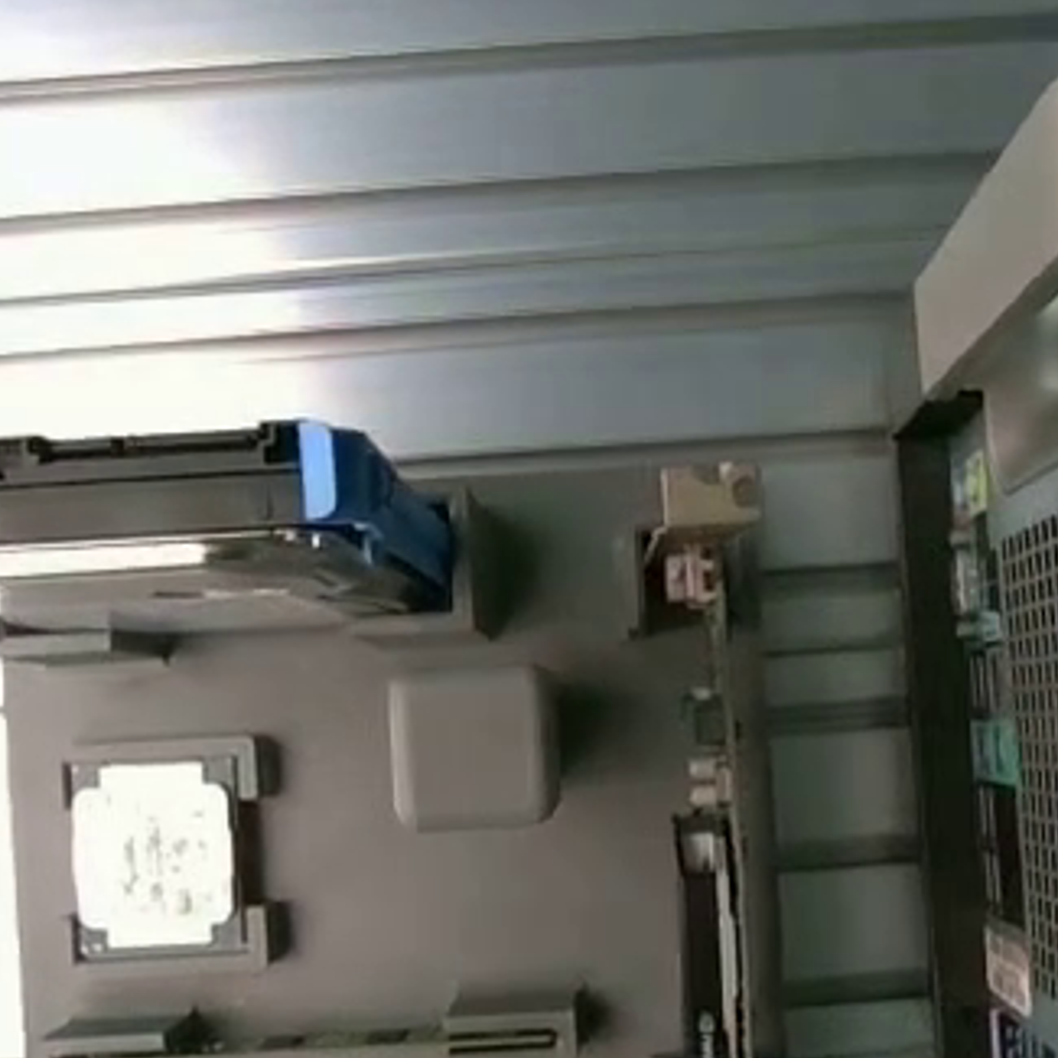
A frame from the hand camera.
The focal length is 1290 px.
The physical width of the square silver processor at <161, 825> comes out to 4.7 cm.
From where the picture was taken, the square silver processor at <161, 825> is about 34.9 cm away.
